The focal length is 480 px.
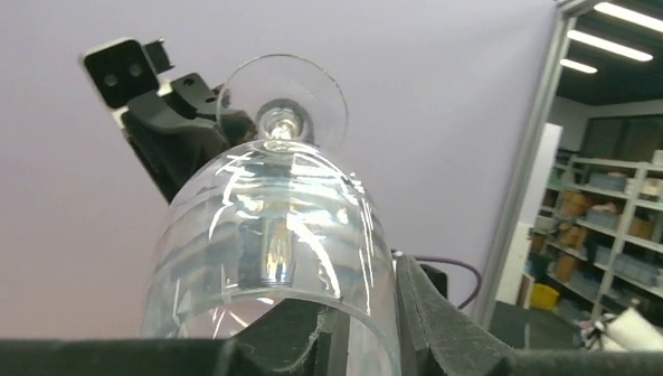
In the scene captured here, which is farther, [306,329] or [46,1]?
[46,1]

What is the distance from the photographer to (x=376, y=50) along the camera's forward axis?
0.845 meters

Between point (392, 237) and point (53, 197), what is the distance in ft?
1.943

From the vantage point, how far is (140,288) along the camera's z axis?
88.3 centimetres

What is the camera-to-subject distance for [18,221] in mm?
862

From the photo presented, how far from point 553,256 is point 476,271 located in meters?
5.634

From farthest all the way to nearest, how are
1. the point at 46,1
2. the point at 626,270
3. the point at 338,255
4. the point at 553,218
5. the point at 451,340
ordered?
the point at 553,218, the point at 626,270, the point at 46,1, the point at 338,255, the point at 451,340

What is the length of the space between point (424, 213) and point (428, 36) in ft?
1.036

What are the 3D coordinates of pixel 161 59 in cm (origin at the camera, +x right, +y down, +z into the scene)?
(-12.4, -9.4, 36.7)

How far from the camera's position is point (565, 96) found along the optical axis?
5.692 m

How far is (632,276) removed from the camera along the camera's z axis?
15.038 ft

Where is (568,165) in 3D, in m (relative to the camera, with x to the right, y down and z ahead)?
(2.842, -0.277, 5.552)

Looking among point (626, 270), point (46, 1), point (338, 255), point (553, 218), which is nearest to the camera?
point (338, 255)

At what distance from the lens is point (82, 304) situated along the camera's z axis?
88.2 cm

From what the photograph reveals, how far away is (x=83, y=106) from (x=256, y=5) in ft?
1.106

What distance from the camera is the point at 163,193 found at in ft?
1.096

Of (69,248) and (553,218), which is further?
(553,218)

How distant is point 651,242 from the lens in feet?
14.595

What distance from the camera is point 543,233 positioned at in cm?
586.5

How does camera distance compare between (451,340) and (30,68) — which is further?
(30,68)

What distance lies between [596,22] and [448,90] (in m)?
3.963

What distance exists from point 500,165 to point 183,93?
68.6cm

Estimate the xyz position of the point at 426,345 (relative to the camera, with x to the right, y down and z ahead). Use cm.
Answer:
(1.5, 2.5, 7.4)
